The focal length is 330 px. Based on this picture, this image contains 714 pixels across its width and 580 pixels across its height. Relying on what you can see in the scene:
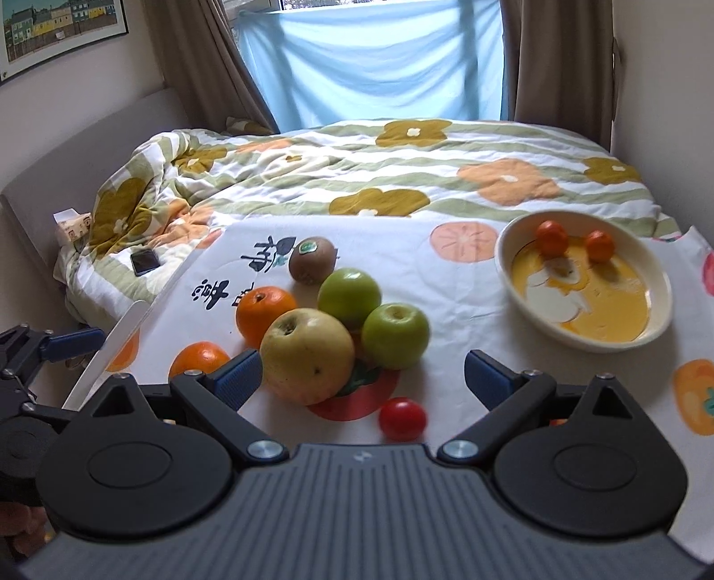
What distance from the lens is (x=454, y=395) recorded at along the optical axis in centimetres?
23.2

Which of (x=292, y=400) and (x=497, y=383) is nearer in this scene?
(x=497, y=383)

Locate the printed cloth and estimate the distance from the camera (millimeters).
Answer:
(446,290), 315 millimeters

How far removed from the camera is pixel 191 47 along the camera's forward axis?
1259mm

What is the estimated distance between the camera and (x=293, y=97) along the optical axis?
5.018 feet

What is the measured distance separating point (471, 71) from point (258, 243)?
1.414 metres

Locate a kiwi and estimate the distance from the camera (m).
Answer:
(311, 260), 0.328 m

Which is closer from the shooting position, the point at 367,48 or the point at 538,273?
the point at 538,273

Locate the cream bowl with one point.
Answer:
(660, 286)

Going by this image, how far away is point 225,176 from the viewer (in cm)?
107.7

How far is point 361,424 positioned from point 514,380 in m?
0.162

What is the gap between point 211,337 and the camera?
0.309 m

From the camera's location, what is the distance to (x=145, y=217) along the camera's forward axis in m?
0.868

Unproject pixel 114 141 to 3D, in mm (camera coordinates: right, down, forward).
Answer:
(-1041, -568, 1036)

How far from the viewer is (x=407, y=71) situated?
135.0cm

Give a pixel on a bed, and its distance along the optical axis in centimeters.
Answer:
[401, 165], 94.6 centimeters

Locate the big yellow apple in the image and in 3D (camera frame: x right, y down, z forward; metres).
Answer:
[308, 350], at (-0.035, 0.050, 0.217)

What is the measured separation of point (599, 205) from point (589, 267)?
55.5cm

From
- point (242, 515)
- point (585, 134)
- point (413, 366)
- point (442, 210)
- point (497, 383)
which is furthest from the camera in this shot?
point (585, 134)

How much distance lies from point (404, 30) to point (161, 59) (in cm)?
126.5

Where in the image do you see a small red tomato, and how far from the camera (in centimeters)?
(402,420), 20.3 centimeters

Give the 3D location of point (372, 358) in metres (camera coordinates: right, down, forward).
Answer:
(0.009, 0.063, 0.248)

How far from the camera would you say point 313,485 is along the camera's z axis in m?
0.048
